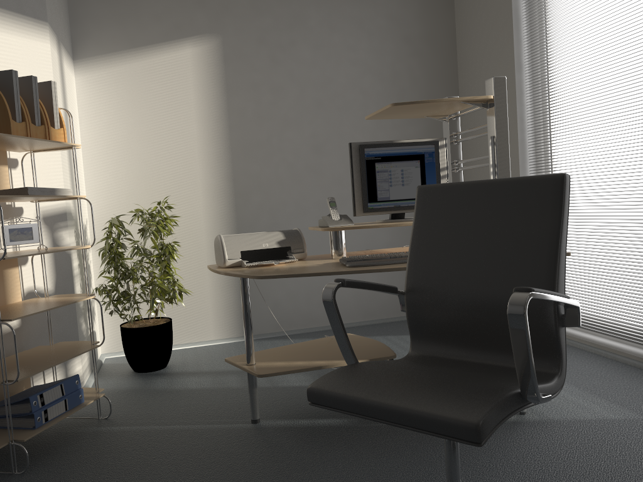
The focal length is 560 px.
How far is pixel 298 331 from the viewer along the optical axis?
441 centimetres

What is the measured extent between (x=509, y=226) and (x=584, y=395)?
1.51 metres

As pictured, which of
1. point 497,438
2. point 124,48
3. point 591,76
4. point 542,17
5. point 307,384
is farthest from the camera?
point 124,48

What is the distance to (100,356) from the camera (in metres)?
3.99

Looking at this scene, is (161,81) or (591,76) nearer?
(591,76)

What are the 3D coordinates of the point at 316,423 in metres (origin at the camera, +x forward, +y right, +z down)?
(2.57, -0.02, 0.84)

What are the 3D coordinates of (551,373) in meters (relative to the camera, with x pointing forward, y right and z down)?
(1.52, 0.63, 0.36)

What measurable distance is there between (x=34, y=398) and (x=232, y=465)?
922 mm

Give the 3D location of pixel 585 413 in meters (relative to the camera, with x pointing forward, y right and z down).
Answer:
(2.47, 1.17, 0.77)

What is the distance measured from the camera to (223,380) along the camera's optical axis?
10.9 ft

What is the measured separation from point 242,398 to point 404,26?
323cm

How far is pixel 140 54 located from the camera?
4.04 m

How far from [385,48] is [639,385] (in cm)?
306

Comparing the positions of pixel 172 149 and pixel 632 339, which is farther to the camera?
pixel 172 149

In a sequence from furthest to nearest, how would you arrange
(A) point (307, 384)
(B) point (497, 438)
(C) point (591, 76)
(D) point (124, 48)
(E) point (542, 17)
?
(D) point (124, 48), (E) point (542, 17), (C) point (591, 76), (A) point (307, 384), (B) point (497, 438)

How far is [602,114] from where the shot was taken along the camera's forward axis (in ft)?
11.2

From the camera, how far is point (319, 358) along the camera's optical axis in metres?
2.63

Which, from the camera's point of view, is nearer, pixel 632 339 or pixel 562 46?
pixel 632 339

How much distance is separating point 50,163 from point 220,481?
2.03 m

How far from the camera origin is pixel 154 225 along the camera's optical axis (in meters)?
3.60

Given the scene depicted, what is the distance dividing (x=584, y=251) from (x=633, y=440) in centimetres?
173

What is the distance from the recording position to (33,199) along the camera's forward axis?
102 inches

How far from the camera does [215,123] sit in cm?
420
